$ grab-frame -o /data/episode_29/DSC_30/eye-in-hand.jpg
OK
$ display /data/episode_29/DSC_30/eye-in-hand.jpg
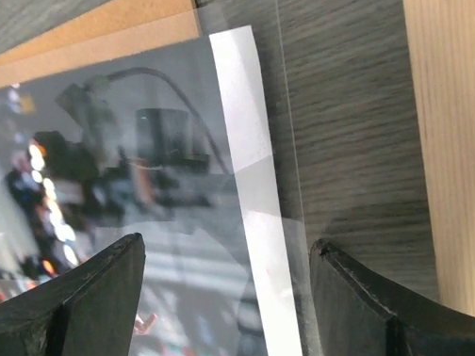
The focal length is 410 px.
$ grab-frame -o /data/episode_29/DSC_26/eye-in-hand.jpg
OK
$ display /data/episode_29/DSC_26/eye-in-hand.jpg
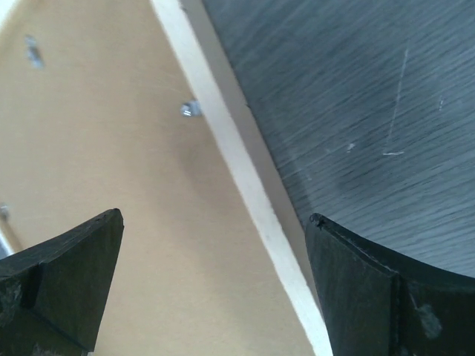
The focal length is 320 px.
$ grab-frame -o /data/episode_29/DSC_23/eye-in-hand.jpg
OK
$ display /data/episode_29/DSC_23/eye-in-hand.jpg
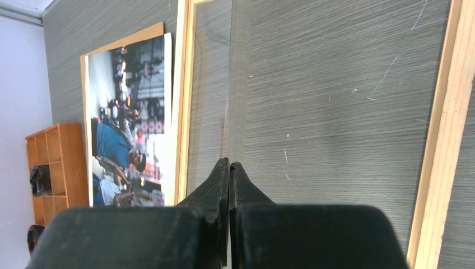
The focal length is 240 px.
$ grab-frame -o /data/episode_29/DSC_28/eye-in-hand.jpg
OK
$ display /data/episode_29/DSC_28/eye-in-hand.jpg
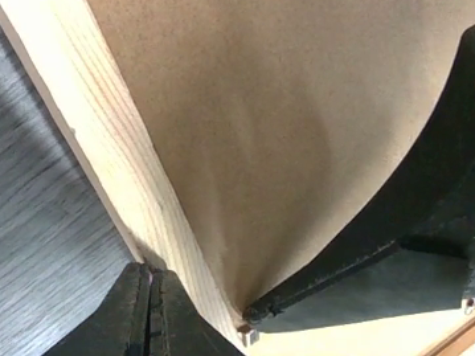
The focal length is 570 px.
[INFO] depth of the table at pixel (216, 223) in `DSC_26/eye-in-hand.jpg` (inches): 8.2
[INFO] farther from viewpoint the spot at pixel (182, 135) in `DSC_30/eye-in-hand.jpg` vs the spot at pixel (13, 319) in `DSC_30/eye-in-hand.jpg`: spot at pixel (182, 135) in `DSC_30/eye-in-hand.jpg`
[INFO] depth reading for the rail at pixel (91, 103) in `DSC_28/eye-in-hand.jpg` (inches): 5.0
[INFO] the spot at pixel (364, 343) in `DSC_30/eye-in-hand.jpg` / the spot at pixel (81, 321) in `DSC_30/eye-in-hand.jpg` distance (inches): 2.5
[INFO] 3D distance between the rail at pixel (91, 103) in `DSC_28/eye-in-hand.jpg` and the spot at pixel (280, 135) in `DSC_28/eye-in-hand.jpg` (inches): 2.3
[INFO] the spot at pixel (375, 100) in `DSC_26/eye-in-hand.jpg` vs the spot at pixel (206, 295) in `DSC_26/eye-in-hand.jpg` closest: spot at pixel (375, 100) in `DSC_26/eye-in-hand.jpg`
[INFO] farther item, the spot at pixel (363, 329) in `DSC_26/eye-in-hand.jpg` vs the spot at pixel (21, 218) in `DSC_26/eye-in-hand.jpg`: spot at pixel (21, 218) in `DSC_26/eye-in-hand.jpg`
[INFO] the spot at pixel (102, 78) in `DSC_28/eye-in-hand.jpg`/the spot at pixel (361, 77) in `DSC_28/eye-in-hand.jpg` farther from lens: spot at pixel (361, 77) in `DSC_28/eye-in-hand.jpg`
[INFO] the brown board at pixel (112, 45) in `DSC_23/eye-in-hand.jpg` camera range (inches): 19.4
